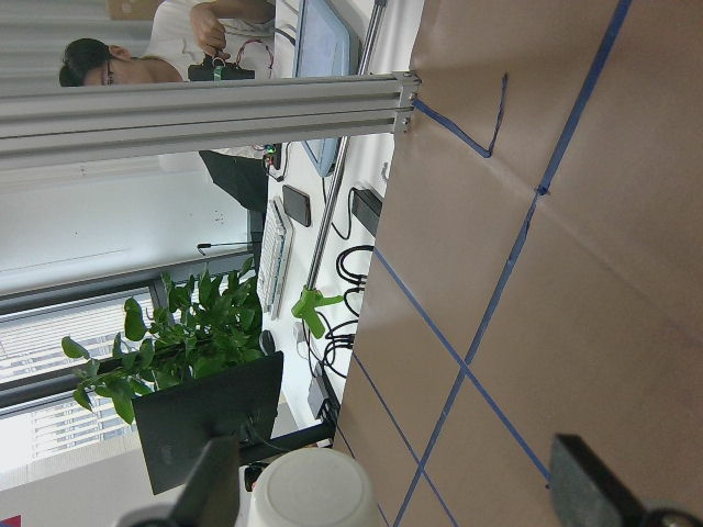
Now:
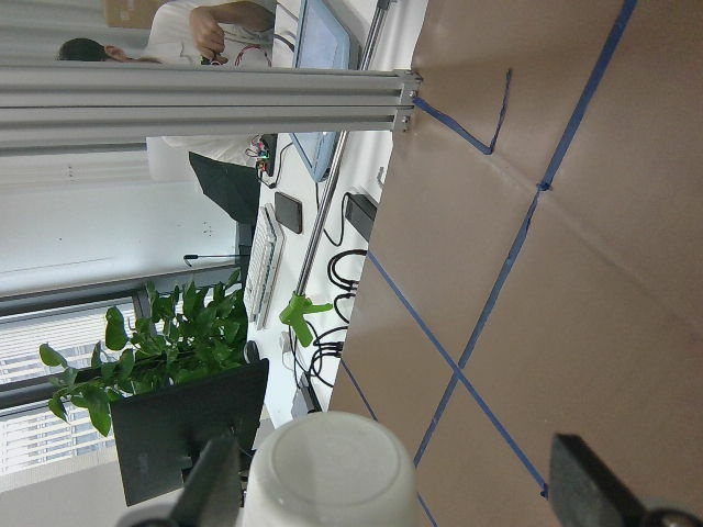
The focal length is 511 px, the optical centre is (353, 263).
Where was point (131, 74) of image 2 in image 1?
[133, 96]
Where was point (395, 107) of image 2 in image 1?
[395, 109]
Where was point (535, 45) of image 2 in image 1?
[529, 50]
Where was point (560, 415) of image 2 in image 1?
[563, 412]
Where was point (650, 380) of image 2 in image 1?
[648, 381]
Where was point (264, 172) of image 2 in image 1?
[271, 166]
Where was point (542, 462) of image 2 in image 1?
[546, 456]
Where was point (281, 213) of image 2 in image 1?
[290, 206]
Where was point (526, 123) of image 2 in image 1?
[523, 128]
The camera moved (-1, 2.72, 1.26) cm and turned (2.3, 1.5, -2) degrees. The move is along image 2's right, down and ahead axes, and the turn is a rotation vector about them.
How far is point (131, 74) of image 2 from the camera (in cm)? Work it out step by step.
Match in image 1: (133, 96)
Lens distortion: small
With the camera's turn undone = (133, 96) rotated by (-2.3, -1.5, 2) degrees = (125, 109)
Disparity in y = 109 - 74 = 35 px
Pixels from centre = 109 - 263 = -154 px
Depth = (focal length × move down - pixels from centre × move ahead) / disparity = (511 × 2.72 - (-154) × 1.26) / 35 = (1389.92 - (-194.04)) / 35 = 1583.96 / 35 = 45.3 cm
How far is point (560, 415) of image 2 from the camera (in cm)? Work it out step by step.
Match in image 1: (563, 412)
Lens distortion: small
With the camera's turn undone = (563, 412) rotated by (-2.3, -1.5, 2) degrees = (544, 440)
Disparity in y = 440 - 415 = 25 px
Pixels from centre = 440 - 263 = 177 px
Depth = (focal length × move down - pixels from centre × move ahead) / disparity = (511 × 2.72 - 177 × 1.26) / 25 = (1389.92 - 223.02) / 25 = 1166.9 / 25 = 46.7 cm
